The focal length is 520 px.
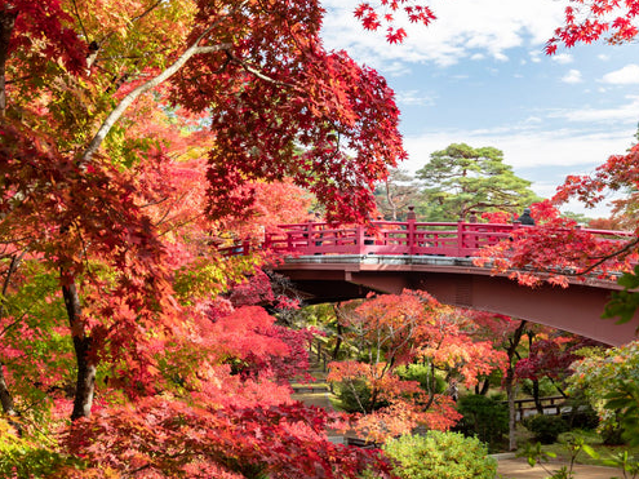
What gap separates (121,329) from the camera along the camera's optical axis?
12.7 ft

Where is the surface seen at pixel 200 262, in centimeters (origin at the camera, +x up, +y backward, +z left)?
(-29, -655, 150)

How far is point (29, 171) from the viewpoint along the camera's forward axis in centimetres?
254

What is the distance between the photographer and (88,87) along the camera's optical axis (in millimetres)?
5003

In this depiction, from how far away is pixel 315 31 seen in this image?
4452 millimetres

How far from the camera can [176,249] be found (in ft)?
26.8

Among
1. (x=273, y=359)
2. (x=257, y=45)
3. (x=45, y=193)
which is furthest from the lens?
(x=273, y=359)

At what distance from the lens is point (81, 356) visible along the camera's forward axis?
4565 mm

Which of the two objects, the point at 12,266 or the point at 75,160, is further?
the point at 12,266

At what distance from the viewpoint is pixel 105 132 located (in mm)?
3692

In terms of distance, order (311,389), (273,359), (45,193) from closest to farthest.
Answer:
(45,193) < (273,359) < (311,389)

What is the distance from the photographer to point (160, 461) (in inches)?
138

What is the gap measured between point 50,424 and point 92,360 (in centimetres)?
294

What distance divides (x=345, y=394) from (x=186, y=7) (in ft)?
50.1

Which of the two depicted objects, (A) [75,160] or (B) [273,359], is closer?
(A) [75,160]

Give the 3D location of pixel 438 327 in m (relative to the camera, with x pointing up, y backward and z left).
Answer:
(-2.38, -14.01, -3.22)

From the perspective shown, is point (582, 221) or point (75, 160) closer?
point (75, 160)

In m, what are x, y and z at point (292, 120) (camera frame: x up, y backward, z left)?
(1.06, -4.62, 0.24)

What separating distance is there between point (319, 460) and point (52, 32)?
341cm

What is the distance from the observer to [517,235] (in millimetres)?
9458

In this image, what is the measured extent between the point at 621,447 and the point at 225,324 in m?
13.2

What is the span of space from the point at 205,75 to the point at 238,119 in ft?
2.01

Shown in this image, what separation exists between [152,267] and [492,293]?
455 inches
